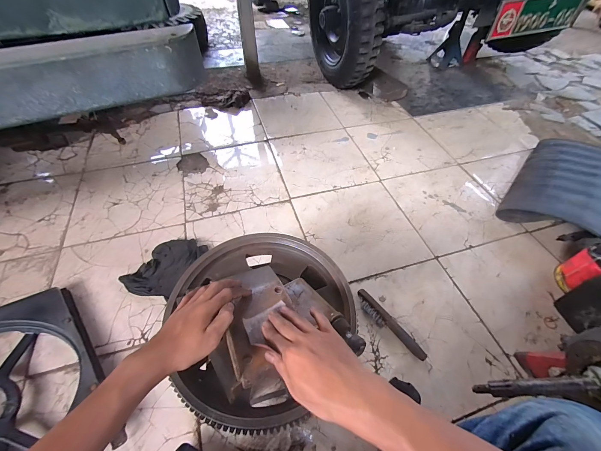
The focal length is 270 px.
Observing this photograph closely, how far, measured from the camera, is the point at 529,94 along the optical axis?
5.518ft

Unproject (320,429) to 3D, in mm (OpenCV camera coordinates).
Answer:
(46, 469, 623)

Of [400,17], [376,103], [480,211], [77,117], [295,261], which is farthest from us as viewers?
[376,103]

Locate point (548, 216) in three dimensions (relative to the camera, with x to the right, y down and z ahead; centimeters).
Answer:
(89.2, -3.3, 97.3)

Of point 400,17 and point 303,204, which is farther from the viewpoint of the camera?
point 400,17

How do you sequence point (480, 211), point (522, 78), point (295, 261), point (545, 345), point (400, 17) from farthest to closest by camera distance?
point (522, 78) > point (400, 17) > point (480, 211) > point (545, 345) > point (295, 261)

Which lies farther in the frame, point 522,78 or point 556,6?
point 522,78

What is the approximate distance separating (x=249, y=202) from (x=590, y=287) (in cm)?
108.3

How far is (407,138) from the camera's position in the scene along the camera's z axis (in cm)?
136.9

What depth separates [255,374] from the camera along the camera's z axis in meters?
0.34

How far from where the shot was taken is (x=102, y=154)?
1229mm

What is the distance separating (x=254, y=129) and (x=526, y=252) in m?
1.26

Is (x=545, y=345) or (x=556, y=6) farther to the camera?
(x=556, y=6)

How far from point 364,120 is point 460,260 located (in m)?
0.89

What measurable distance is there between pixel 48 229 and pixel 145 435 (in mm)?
785

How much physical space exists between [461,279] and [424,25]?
1274mm

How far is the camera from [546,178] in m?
1.03

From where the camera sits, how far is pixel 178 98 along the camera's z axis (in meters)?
1.54

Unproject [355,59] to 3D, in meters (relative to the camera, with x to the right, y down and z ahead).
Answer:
(0.281, -0.839, 1.374)

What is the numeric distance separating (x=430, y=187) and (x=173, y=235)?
104.2 centimetres

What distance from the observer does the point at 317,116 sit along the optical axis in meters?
1.47

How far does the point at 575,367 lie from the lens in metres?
0.48

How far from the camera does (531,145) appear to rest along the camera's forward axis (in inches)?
52.82
